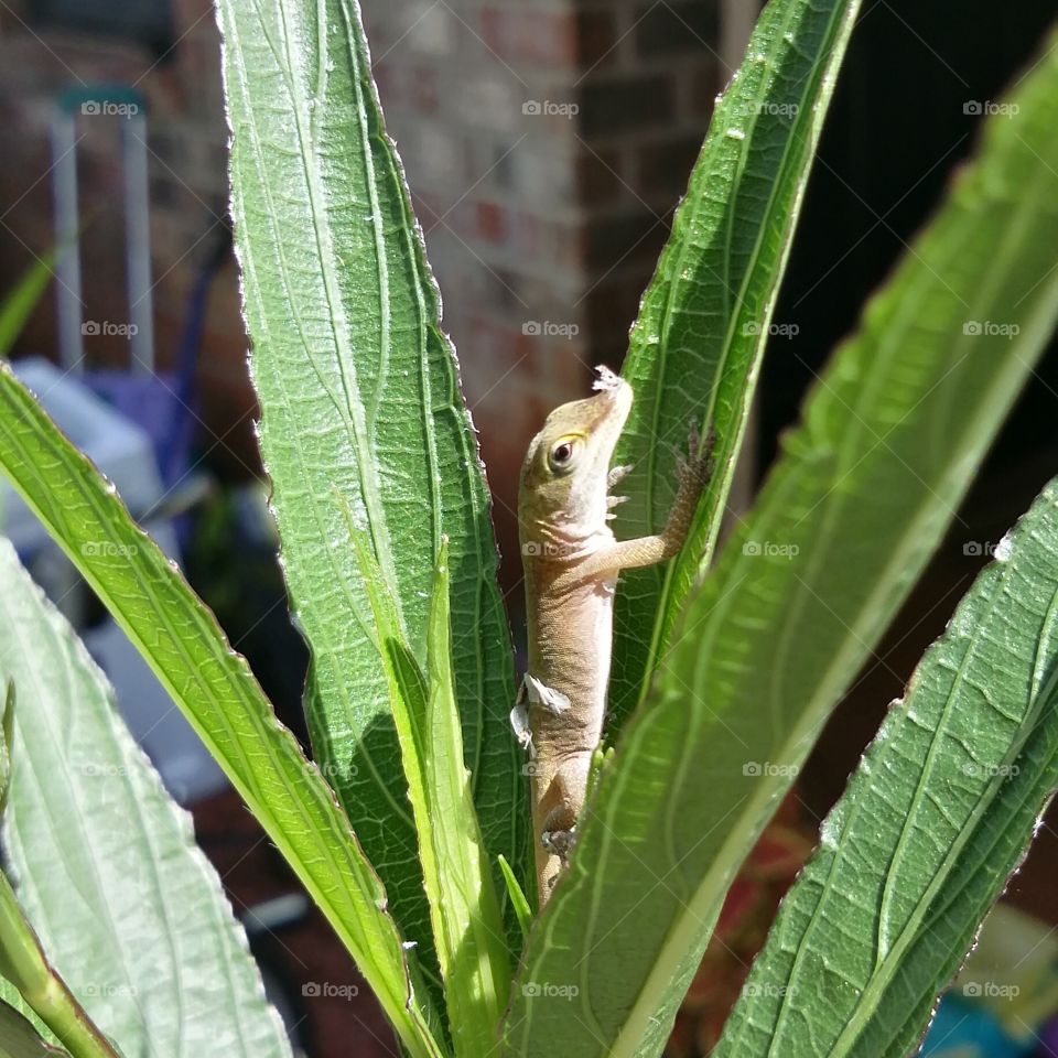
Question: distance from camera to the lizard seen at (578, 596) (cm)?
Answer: 18.8 cm, roughly.

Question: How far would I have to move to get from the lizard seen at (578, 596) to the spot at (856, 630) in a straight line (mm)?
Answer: ~77 mm

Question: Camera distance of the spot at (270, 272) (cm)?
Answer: Close to 14.2 cm.

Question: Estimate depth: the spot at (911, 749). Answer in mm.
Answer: That's 139 mm.

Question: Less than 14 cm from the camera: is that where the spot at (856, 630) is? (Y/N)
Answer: Y

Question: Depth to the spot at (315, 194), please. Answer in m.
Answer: It's 0.143 m away.

